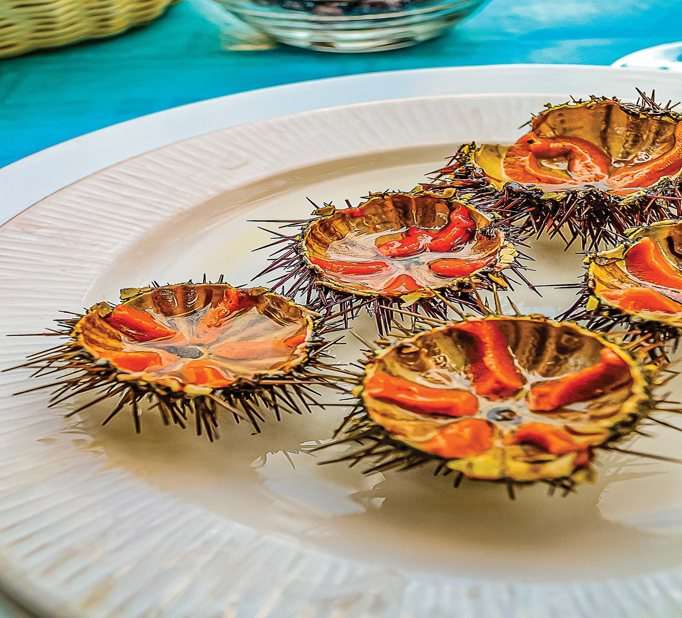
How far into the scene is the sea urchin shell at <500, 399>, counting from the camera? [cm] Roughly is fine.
20
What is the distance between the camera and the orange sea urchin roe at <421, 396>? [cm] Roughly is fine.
20
